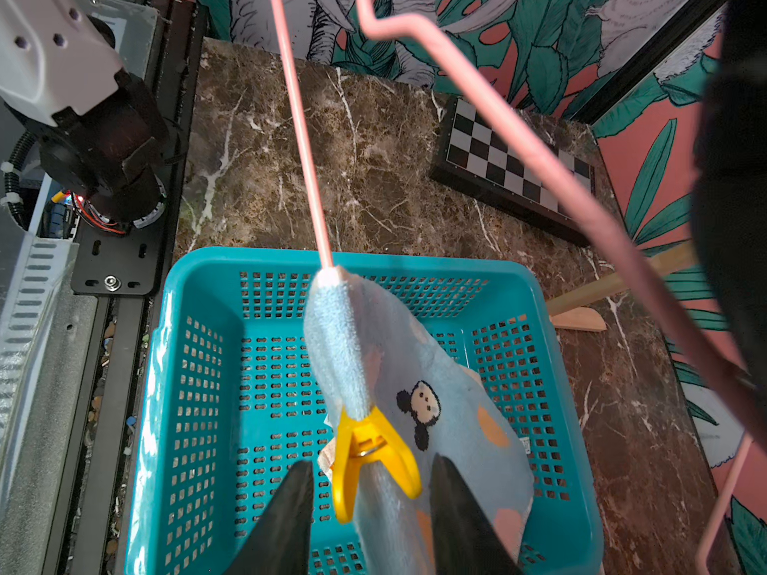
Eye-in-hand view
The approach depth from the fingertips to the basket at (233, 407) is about 17 cm.
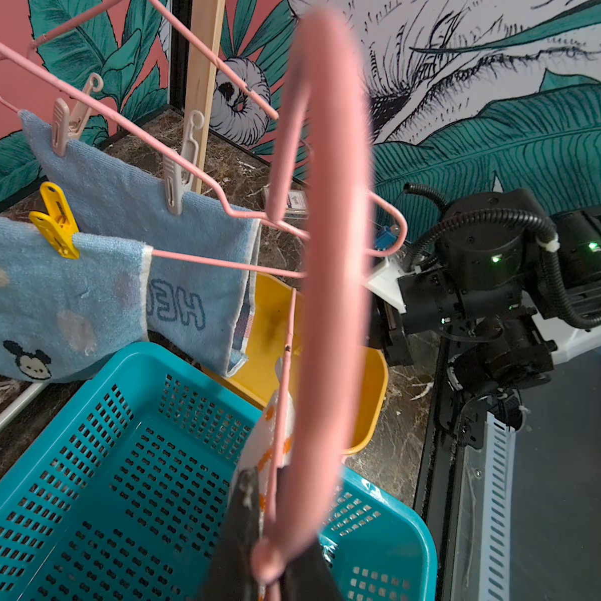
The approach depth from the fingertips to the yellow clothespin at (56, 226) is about 14 cm.
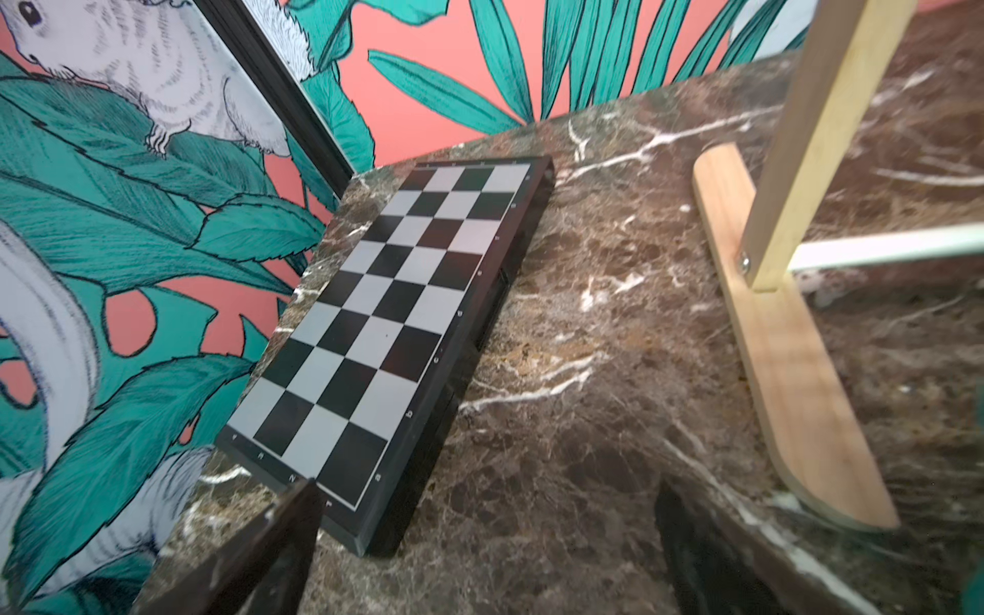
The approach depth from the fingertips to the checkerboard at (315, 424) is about 9 cm.
